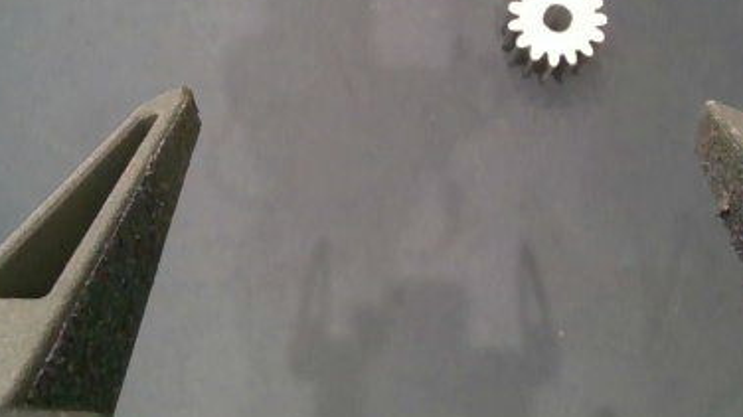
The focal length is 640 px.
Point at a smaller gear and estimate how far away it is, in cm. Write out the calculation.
Pixel: (554, 28)
Edges: (509, 22), (601, 32)
Span in pixels = √((601 - 509)² + (32 - 22)²) = 93 px
True span ≈ 4.8 cm
Distance = focal length × true span / span in pixels = 640 × 4.8 / 93 = 33.0 cm
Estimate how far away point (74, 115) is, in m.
0.36
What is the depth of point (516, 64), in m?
0.36
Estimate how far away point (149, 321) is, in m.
0.34
